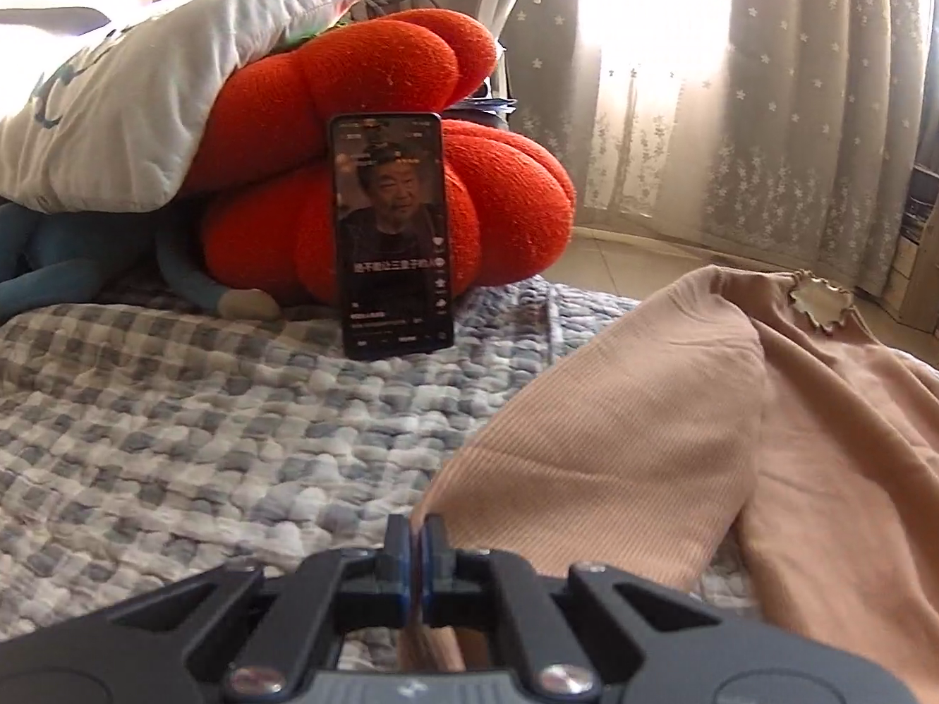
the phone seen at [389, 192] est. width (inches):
3.0
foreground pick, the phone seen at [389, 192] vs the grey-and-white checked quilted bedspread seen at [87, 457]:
grey-and-white checked quilted bedspread
